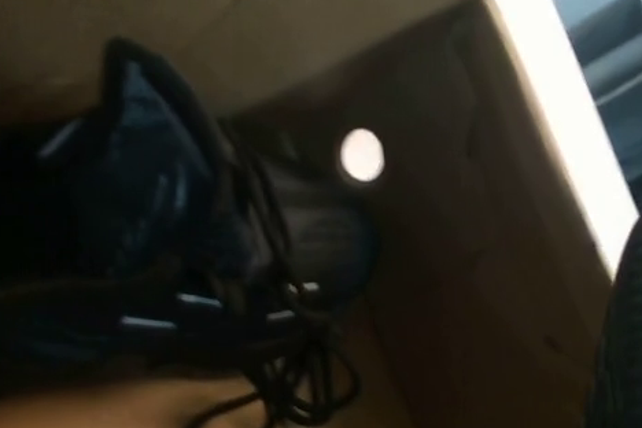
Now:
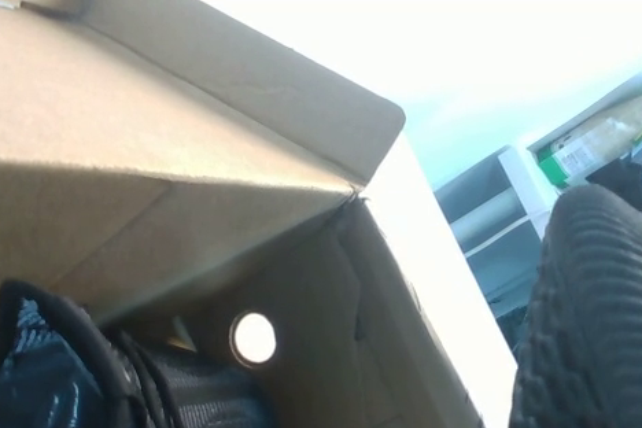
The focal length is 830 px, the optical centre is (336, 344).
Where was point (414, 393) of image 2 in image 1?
[526, 212]
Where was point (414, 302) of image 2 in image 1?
[534, 112]
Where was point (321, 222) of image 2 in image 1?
[438, 25]
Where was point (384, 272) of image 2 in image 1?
[503, 79]
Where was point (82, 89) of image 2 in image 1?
out of view
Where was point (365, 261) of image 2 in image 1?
[483, 67]
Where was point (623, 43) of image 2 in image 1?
out of view
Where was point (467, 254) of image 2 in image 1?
[594, 104]
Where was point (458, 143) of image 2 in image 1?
out of view
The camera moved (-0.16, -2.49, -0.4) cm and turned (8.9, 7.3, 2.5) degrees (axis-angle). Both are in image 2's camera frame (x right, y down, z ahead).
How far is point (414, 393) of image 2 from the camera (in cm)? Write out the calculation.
Match in image 1: (526, 212)
Lens distortion: small
Corrected for the turn = (526, 212) rotated by (-8.9, -7.3, -2.5) degrees = (412, 338)
Shift in y = 338 − 393 = -55 px
Pixels from centre = 338 − 344 = -6 px
Depth = (focal length × move down − pixels from centre × move ahead) ÷ shift = (830 × (-2.49) − (-6) × (-0.4)) ÷ (-55) = (-2066.7 − 2.4) ÷ (-55) = -2069.1 ÷ (-55) = 37.6 cm
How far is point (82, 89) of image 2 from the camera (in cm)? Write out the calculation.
Match in image 1: out of view, so can't triangulate
Depth by eye ≈ 32.1 cm
